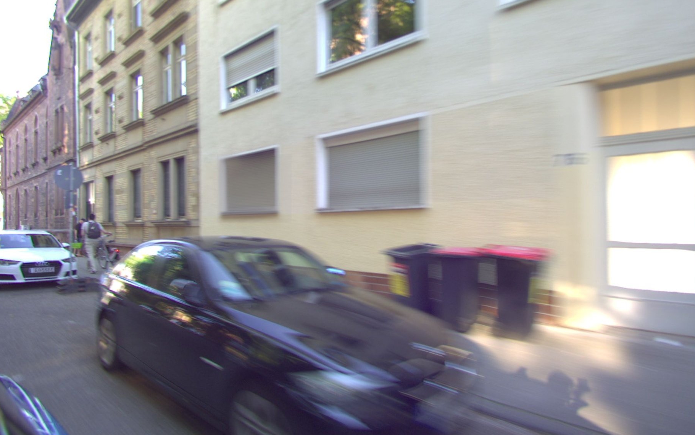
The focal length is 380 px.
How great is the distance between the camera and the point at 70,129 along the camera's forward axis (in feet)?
62.1

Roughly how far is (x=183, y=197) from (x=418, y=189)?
8228mm

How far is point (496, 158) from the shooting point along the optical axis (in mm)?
5487

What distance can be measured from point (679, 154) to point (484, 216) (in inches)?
88.9

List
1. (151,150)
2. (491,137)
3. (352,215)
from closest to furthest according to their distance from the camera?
(491,137)
(352,215)
(151,150)

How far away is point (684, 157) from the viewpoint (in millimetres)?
4551

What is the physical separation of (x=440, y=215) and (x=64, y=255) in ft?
31.8

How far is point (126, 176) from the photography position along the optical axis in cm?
1459

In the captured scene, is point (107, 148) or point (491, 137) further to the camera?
point (107, 148)

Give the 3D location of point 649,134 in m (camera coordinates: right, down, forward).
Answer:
(3.67, -0.98, 4.77)

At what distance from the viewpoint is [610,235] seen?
5031 mm

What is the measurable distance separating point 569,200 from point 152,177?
41.0 feet

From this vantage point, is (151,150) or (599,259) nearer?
(599,259)

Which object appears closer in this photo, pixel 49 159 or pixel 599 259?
pixel 599 259

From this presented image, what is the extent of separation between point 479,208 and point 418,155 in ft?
4.60

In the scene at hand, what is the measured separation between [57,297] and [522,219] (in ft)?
30.8

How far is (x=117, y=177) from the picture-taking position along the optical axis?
15228mm

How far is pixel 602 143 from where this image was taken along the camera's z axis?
16.3 ft

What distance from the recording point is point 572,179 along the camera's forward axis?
494cm

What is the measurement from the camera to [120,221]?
15.0 metres

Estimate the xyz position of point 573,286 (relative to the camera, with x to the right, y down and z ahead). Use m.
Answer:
(2.83, 0.84, 4.90)

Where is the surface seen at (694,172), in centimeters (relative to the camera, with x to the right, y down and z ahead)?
(401, -51, 454)

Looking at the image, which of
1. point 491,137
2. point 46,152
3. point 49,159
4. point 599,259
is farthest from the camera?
point 46,152
